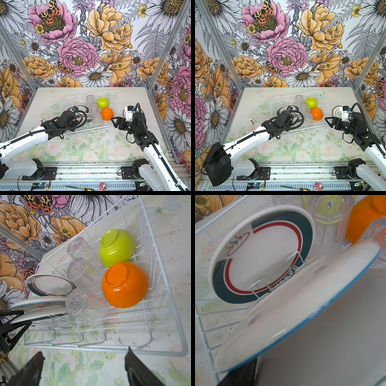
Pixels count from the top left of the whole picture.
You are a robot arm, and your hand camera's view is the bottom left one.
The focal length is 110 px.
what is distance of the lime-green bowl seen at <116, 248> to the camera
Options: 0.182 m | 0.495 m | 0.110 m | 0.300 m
0.300 m
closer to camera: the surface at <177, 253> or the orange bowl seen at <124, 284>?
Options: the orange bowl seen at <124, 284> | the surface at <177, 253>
the orange bowl seen at <124, 284>
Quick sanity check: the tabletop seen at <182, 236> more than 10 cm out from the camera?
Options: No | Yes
Yes
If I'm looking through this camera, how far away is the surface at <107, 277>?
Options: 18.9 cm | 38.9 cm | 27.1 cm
27.1 cm
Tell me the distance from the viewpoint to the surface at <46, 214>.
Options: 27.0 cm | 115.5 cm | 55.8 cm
55.8 cm
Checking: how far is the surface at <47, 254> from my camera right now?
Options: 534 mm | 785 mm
785 mm
